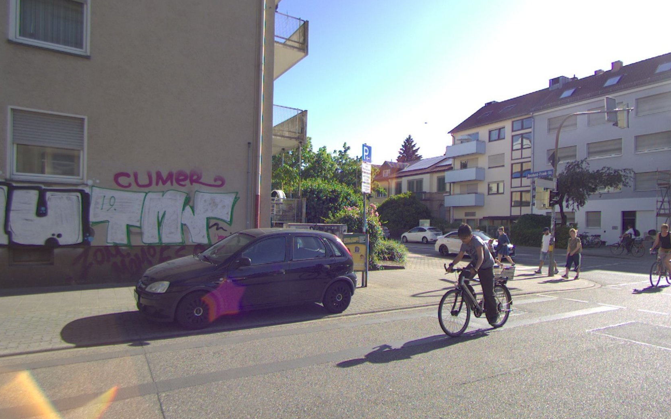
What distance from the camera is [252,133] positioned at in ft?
35.6

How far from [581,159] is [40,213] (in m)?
38.8

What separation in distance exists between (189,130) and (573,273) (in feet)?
41.4

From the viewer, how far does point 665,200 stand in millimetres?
30188

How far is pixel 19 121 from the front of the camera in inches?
323

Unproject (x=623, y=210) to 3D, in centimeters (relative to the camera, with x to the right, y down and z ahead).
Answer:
(2313, 9, 3281)

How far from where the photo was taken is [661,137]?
30.8 m

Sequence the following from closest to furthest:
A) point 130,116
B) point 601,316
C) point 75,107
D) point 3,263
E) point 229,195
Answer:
point 601,316, point 3,263, point 75,107, point 130,116, point 229,195

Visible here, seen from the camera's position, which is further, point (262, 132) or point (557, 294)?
point (262, 132)

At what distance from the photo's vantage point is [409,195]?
4552cm

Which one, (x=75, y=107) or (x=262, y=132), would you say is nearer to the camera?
(x=75, y=107)

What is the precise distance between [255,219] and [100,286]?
3993 mm

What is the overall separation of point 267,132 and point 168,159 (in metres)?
2.79

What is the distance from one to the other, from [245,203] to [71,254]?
13.6ft

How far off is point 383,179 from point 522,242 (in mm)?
28504

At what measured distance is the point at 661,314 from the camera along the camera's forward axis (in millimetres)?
7355

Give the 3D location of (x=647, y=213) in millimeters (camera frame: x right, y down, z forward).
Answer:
(23926, 341, 31364)

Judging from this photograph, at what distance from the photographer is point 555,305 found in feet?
26.0

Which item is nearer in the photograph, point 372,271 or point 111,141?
point 111,141

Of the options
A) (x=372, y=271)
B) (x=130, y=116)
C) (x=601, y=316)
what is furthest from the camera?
(x=372, y=271)

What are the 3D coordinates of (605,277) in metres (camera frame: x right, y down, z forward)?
(8.53, 2.08, 12.82)

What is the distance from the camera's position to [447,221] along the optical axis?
4396 cm

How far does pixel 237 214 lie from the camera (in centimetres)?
1060
